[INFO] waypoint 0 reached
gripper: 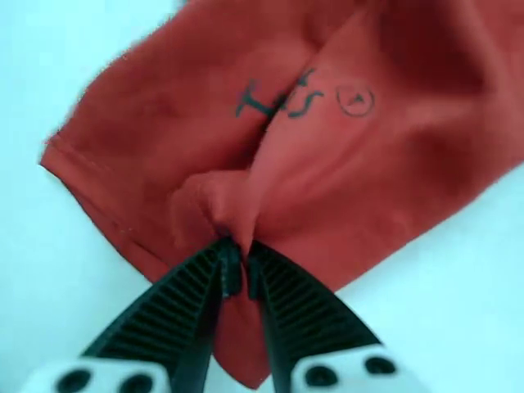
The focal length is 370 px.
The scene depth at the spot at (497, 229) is 12.9 cm.
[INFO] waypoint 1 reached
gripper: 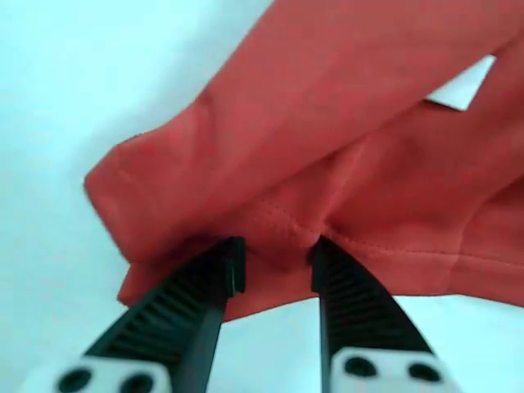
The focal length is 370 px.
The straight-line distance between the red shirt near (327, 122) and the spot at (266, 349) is 10.0 cm.
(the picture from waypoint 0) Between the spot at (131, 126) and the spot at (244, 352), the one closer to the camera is the spot at (244, 352).
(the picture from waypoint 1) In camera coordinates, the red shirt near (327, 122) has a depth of 11.9 cm.
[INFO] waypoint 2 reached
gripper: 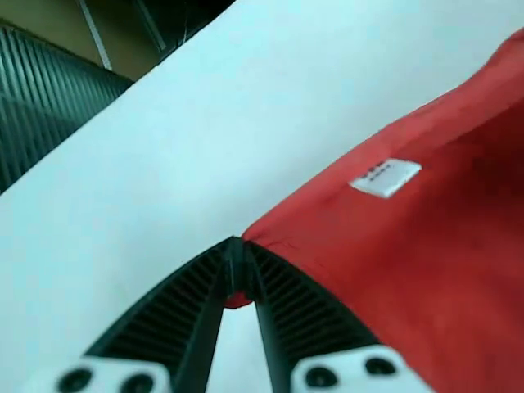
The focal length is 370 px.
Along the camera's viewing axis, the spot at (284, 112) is 28.4 cm out.
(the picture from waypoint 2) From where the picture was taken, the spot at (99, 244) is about 33.8 cm away.
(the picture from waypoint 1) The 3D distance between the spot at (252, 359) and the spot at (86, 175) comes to 10.3 cm.
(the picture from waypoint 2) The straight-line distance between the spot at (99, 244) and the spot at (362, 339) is 30.5 cm.
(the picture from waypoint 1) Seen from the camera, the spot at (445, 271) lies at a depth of 14.1 cm.
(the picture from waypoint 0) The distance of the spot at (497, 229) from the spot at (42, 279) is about 22.2 cm.
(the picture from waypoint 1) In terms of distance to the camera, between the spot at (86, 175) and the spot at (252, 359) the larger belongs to the spot at (252, 359).
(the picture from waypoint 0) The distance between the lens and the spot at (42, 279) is 20.8 cm.
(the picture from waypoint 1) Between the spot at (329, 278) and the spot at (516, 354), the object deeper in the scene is the spot at (516, 354).
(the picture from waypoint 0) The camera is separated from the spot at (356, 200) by 14.2 cm.
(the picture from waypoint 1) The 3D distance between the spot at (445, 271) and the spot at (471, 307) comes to 2.4 cm.
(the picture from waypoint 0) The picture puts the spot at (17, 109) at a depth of 21.9 cm.
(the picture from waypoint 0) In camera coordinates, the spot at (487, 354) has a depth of 12.9 cm.
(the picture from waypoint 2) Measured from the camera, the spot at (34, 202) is 38.4 cm away.
